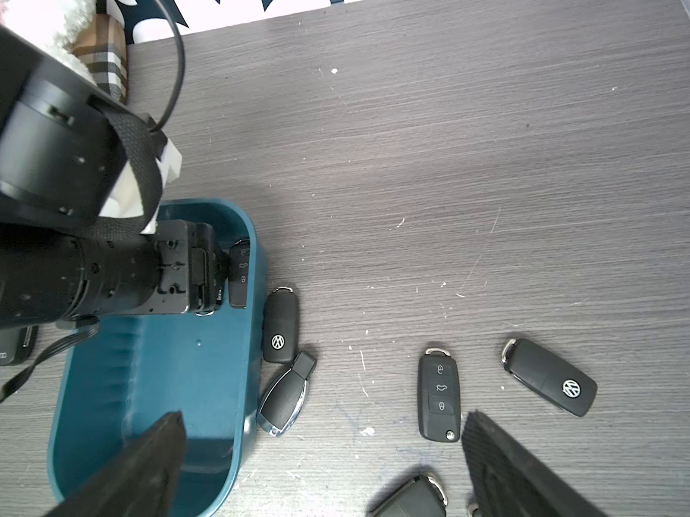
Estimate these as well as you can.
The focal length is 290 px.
finger-to-black car key gap: 22.6cm
